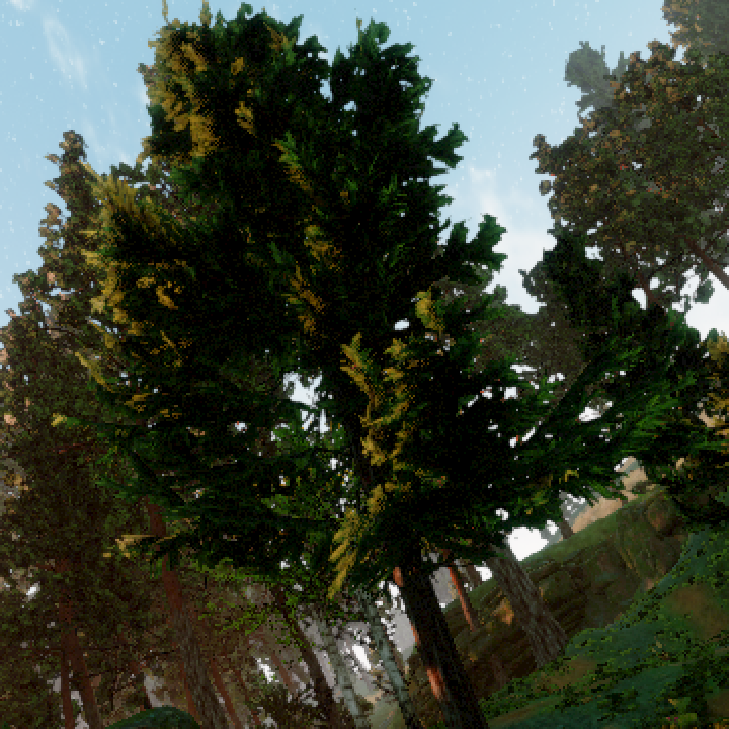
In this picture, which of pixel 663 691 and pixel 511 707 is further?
pixel 511 707

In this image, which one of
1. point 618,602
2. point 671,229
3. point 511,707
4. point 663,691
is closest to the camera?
point 663,691

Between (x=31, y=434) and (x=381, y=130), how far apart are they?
116ft

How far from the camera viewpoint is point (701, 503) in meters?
37.8

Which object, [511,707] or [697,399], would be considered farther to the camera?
[697,399]

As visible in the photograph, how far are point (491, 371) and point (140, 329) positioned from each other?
17.4 ft

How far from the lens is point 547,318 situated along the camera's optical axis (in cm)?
5834

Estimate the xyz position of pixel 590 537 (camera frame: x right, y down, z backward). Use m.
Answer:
(15.47, 12.06, -43.86)

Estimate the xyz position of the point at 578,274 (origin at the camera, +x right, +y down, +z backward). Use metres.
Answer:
(8.12, -3.25, -25.97)

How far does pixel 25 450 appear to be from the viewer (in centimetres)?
3681

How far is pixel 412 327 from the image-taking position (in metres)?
7.91

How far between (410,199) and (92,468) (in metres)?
34.7

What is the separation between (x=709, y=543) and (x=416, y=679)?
25424 millimetres

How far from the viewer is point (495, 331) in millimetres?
53596

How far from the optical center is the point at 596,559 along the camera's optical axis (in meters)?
40.6

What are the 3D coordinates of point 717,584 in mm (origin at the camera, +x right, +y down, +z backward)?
(13858, 8717, -24982)

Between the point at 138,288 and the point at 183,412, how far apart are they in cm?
222

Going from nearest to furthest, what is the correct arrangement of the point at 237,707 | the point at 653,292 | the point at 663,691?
the point at 663,691
the point at 653,292
the point at 237,707

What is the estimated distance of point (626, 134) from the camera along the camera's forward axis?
66.3 m

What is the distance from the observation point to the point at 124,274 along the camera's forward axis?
8979mm

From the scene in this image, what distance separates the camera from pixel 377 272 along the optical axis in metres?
7.11

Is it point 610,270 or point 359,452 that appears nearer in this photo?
point 359,452

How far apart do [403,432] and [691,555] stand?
27749 mm
